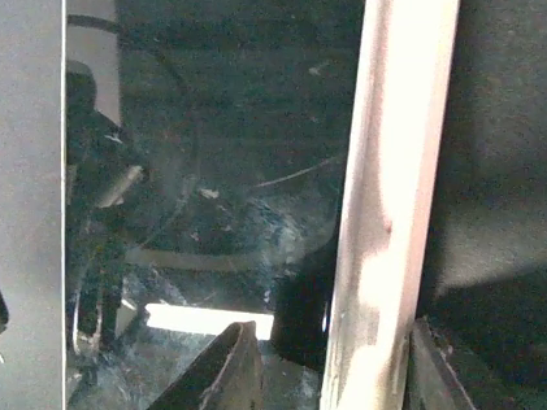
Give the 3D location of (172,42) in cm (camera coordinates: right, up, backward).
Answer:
(-2.2, 3.6, -11.3)

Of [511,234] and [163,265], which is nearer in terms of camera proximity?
[511,234]

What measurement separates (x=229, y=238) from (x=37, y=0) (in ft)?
0.363

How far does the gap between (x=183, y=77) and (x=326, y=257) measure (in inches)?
2.00

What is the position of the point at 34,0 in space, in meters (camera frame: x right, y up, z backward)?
(-0.076, 0.066, -0.165)

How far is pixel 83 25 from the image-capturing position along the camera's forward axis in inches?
5.03

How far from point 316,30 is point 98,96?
6.4 cm

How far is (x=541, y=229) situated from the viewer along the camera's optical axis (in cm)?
7.9

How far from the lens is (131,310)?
13.4cm

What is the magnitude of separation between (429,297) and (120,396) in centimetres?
9.0

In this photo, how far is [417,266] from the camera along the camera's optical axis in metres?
0.093

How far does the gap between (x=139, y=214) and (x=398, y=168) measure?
0.067 metres

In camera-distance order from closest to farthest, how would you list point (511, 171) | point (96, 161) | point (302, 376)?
1. point (511, 171)
2. point (302, 376)
3. point (96, 161)

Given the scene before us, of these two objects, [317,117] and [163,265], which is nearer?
[317,117]

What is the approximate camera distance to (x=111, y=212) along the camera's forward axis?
133mm

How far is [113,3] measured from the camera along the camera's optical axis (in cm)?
12.0

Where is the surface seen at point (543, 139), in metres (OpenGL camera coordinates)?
(0.043, 0.010, -0.077)

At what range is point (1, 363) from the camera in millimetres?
230

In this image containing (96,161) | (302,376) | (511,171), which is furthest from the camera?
(96,161)

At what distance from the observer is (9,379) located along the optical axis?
0.227 m

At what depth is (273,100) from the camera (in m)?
0.101

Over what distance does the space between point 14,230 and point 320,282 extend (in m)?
0.146
